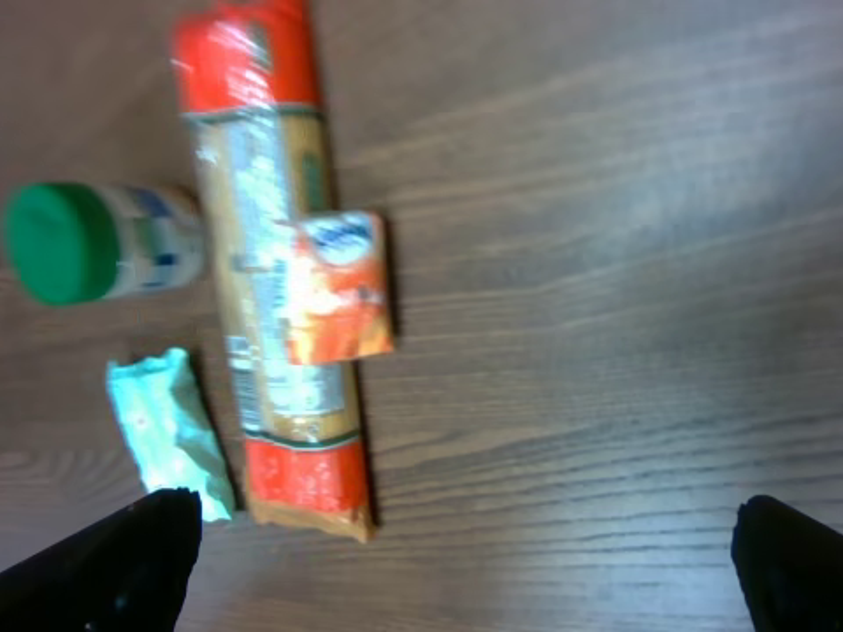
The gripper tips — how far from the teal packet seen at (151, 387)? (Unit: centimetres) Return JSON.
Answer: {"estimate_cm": 35}
